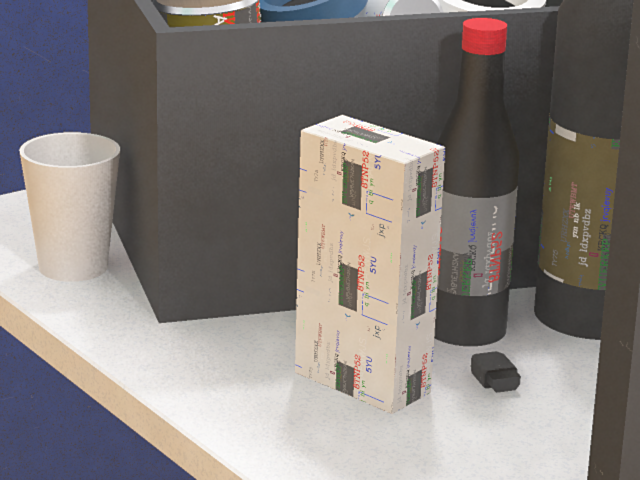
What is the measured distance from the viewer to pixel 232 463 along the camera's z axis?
1.17m

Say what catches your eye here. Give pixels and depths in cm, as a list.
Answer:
- bottle (477, 196): 128.4 cm
- plug (495, 371): 126.8 cm

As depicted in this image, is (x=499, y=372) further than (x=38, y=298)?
No

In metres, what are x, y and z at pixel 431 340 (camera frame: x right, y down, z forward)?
(0.075, 0.068, 1.245)

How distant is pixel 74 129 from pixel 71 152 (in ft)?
1.42

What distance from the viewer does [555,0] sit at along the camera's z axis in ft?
5.19

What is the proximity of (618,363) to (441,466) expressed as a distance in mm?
353

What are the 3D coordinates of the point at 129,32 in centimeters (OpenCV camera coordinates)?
(-14.1, -15.3, 136.8)

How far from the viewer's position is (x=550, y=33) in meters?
1.35

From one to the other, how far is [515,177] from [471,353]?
13.0 cm

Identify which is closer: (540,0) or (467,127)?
(467,127)

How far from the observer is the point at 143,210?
4.507 feet

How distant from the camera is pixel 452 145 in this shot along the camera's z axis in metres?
1.28

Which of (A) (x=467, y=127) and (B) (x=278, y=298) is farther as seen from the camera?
(B) (x=278, y=298)

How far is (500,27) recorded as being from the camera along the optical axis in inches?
49.62

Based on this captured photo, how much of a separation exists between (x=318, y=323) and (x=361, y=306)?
4.4 centimetres

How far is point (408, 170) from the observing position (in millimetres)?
1168

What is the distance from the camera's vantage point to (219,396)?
1.25 metres
